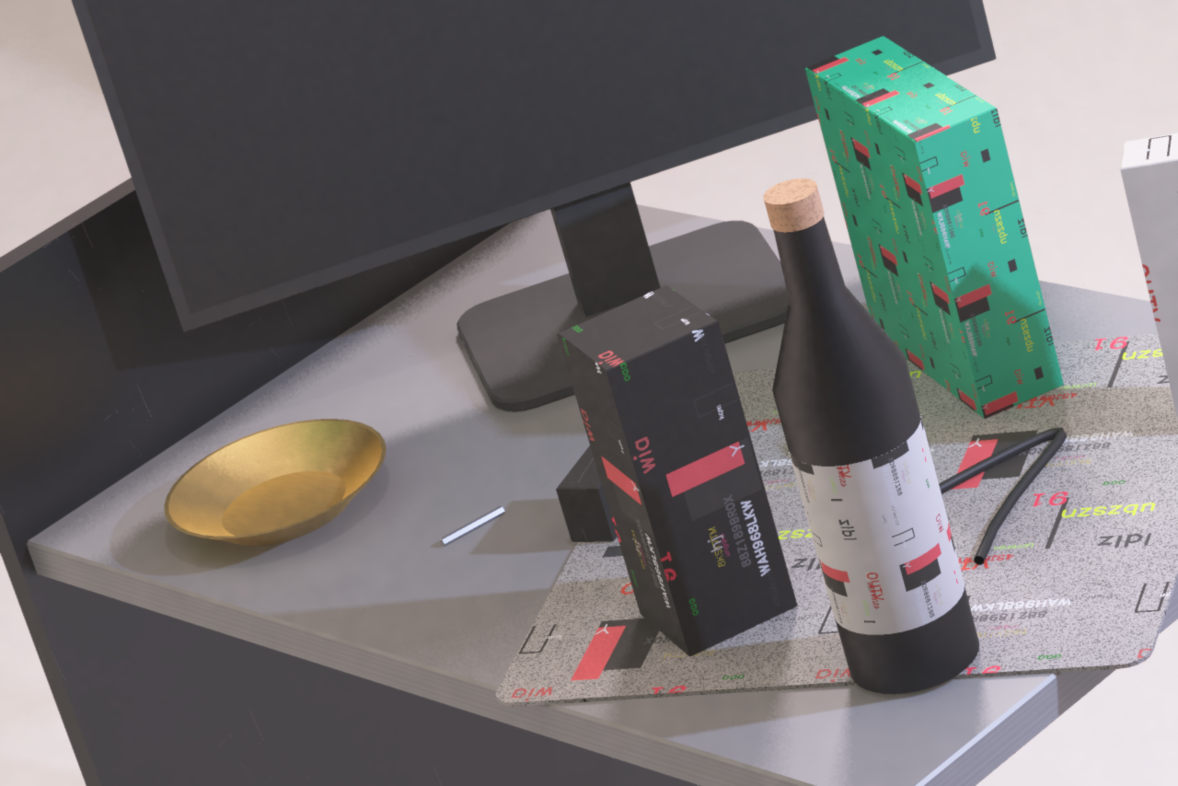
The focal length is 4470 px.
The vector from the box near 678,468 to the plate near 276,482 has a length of 0.46 m.
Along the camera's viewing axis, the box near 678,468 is 2.57 m out.
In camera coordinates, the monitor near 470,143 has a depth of 2.96 m.
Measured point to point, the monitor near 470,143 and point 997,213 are 0.41 m apart.
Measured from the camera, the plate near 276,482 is 2.96 m away.
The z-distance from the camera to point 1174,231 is 2.63 m.
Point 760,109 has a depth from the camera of 3.00 m.
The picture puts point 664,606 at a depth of 2.62 m.
